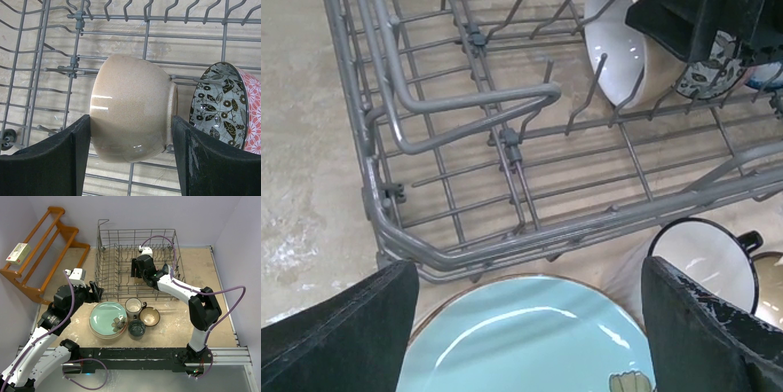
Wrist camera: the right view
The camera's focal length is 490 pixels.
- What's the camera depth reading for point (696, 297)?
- 10.5 centimeters.
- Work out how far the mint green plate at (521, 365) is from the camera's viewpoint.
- 33.3 centimeters.
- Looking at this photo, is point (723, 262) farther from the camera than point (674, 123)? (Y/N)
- N.
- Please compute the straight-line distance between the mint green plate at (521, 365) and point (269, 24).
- 35.8 centimeters.
